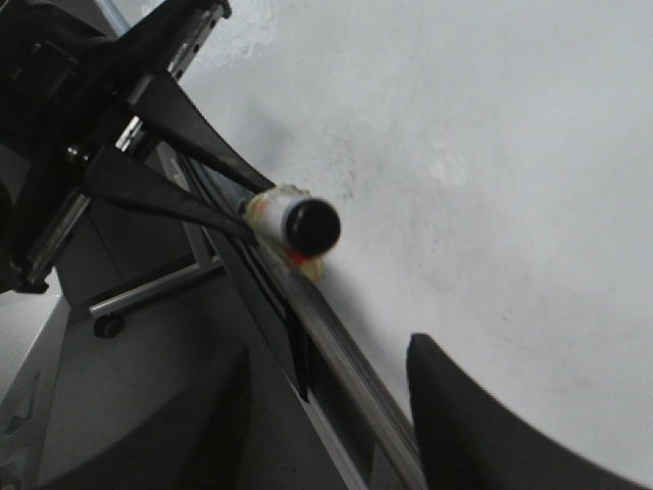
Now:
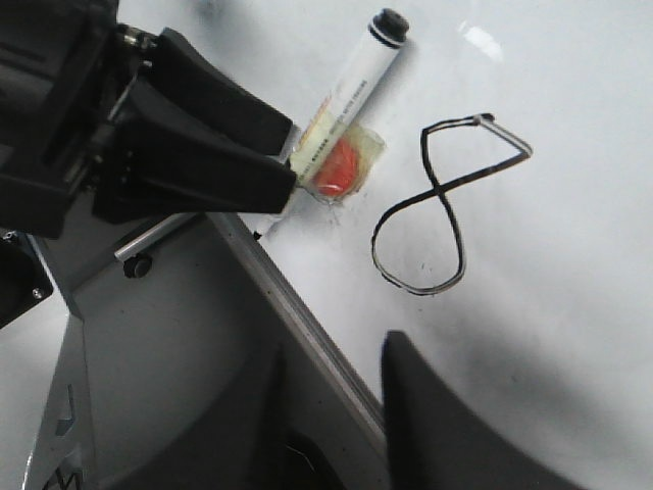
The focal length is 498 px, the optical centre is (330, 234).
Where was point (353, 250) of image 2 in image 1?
[366, 220]
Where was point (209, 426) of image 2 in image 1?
on the gripper
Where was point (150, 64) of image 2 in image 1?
moved
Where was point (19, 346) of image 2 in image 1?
[0, 323]
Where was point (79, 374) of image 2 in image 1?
[50, 366]
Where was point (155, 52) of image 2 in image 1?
moved
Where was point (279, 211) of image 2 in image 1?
moved
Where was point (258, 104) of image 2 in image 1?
moved
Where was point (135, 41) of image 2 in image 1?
moved
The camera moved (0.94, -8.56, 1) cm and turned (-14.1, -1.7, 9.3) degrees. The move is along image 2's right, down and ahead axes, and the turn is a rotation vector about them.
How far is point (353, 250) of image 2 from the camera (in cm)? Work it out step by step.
In image 1: (366, 220)
Lens distortion: small
With the camera's turn undone = (366, 220) rotated by (14.1, 1.7, -9.3) degrees = (370, 87)
Shift in y = 87 - 250 = -163 px
Pixels from centre = 87 - 234 = -147 px
Depth = (focal length * move down - pixels from centre * move ahead) / shift = (498 * (-8.56) - (-147) * 1) / (-163) = (-4262.88 - (-147)) / (-163) = -4115.88 / (-163) = 25.3 cm
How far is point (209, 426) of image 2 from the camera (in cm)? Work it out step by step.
In image 1: it moves with the camera, so can't triangulate
Depth: about 7.7 cm
